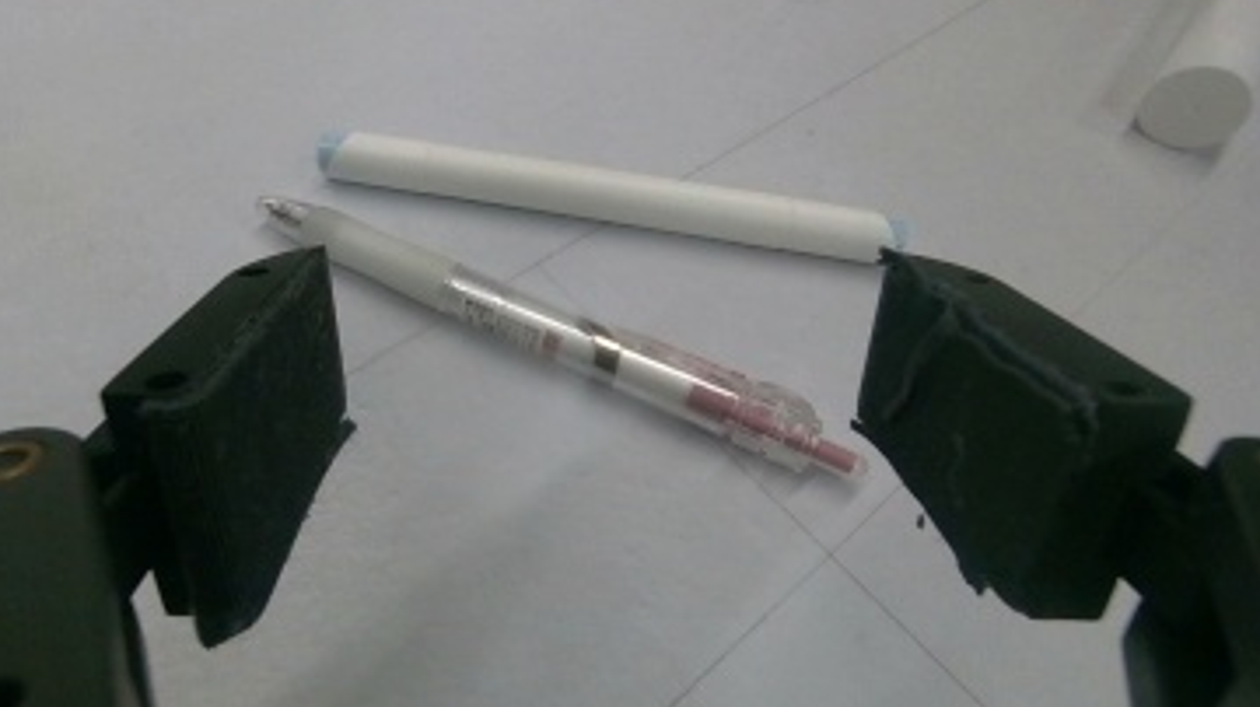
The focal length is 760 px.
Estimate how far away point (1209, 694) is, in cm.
6.4
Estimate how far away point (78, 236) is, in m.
0.18
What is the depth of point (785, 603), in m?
0.14
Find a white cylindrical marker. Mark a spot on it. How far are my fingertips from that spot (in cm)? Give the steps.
Where the fingertips would meet: pixel (586, 338), depth ≈ 10.8 cm
White cylindrical marker: pixel (607, 190), depth ≈ 18.8 cm
Forward = object depth - fingertip depth = 18.8 - 10.8 = 8.0 cm
Right of the fingertips ≈ 0.9 cm
Down from the fingertips ≈ -4.0 cm
Total distance = √(forward² + right² + down²) = √(8.0² + 0.9² + (-4.0)²) = 9.0 cm
